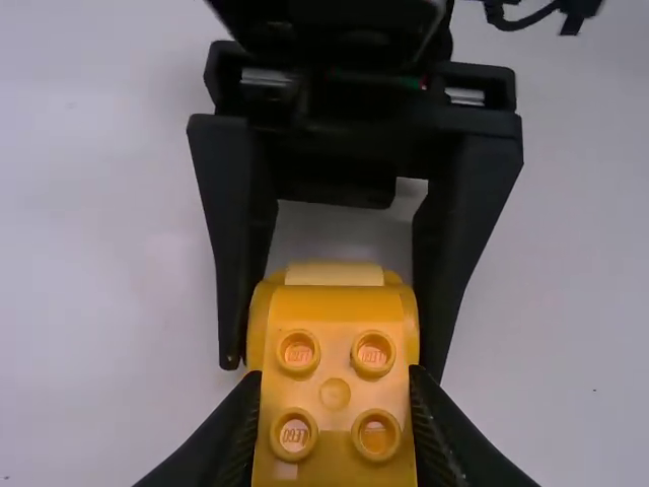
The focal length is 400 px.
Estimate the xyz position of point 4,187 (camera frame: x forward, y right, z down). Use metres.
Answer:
(0.198, -0.166, -0.030)

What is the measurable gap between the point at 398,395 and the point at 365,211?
12.0 cm

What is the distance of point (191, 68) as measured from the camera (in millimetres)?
257

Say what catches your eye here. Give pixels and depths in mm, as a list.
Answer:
- yellow rounded brick (335,390): 83 mm

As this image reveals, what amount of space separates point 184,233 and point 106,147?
0.259 ft

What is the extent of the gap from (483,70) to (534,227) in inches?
3.67

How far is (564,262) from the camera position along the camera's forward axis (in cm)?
17.9

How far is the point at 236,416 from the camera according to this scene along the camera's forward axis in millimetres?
69

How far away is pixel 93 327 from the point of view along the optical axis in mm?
158

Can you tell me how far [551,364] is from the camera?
0.15 meters

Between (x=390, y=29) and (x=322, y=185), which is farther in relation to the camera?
(x=322, y=185)

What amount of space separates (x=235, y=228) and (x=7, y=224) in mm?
141

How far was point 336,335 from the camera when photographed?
88 mm

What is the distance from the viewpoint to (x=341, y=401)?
82 mm

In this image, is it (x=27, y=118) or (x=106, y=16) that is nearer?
(x=27, y=118)

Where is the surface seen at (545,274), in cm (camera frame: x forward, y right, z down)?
(17.5, 9.4, 1.2)

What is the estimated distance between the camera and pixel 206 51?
10.55 inches

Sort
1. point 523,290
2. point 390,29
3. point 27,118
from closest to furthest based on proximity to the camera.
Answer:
1. point 390,29
2. point 523,290
3. point 27,118
